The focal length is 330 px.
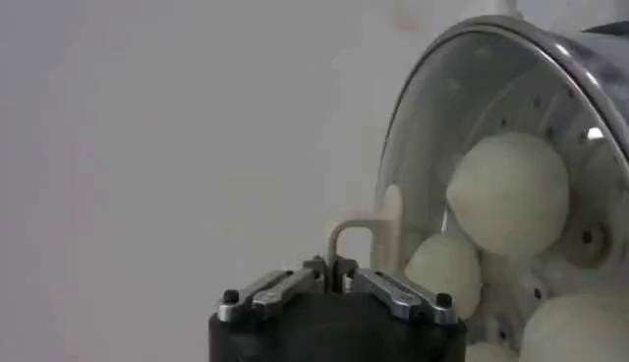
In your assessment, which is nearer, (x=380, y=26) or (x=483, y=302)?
(x=483, y=302)

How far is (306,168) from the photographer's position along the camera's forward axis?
498mm

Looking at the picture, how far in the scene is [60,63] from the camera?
0.474 metres

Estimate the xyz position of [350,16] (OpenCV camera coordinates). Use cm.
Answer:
(5.7, -24.9, 48.7)

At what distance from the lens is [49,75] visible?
47.5 cm

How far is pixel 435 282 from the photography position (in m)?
0.259

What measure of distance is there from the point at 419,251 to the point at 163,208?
1.233 feet

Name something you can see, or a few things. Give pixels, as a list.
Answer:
- cream handle (392,231)

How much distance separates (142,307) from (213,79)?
36.0 centimetres

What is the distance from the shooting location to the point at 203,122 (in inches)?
19.05

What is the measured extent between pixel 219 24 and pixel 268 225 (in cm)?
31.0

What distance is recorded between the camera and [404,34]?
0.490 metres

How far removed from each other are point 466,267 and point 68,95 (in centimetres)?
56.6

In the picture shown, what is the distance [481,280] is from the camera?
25.8cm

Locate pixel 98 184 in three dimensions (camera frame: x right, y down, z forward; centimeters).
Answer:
(-31.9, 0.5, 48.1)

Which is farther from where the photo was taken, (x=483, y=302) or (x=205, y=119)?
(x=205, y=119)

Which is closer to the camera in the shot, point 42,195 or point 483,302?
point 483,302

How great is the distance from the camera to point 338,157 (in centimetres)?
50.0
